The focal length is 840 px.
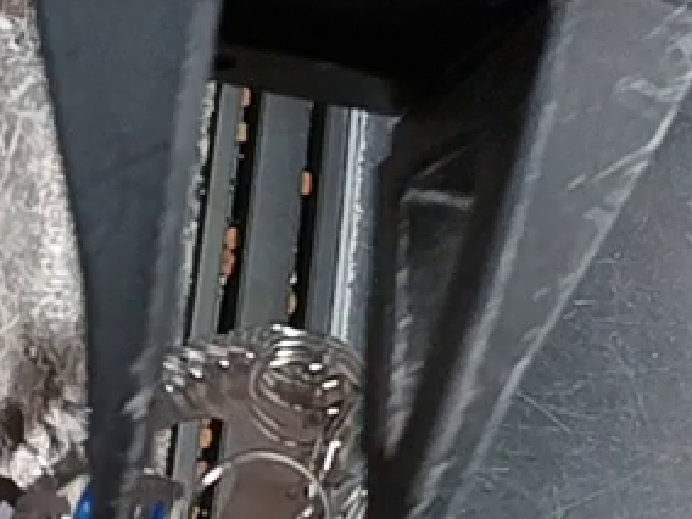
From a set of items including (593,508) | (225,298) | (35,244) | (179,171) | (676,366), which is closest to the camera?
(179,171)

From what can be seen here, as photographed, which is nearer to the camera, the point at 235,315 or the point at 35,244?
the point at 35,244

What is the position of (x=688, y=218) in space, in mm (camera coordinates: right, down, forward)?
(210, -22, 483)

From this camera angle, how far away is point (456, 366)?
0.101 meters

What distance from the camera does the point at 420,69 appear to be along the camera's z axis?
0.443 feet

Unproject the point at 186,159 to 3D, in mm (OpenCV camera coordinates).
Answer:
(-17, -11, 87)

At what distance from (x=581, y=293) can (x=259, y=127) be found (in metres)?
0.195

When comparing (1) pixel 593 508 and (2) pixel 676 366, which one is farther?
(2) pixel 676 366

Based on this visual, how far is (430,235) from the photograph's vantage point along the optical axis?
133mm

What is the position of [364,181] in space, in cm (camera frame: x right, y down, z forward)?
(0.7, -3.0, 32.4)

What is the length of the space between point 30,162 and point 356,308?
0.134 meters

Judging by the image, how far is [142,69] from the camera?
0.273ft

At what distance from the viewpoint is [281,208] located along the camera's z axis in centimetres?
30.3

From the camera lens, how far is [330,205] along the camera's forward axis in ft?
1.035

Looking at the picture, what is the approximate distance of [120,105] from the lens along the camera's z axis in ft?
0.274

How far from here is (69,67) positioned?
8.2 cm

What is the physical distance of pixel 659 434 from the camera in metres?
0.454

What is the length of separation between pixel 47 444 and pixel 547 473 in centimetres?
24.0

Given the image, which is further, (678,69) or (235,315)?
(235,315)

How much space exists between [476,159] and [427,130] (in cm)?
1.9

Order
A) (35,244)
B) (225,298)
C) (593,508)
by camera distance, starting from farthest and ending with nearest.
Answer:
(593,508) > (225,298) > (35,244)

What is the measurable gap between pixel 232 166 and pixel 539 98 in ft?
0.679

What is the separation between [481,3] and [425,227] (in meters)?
0.041
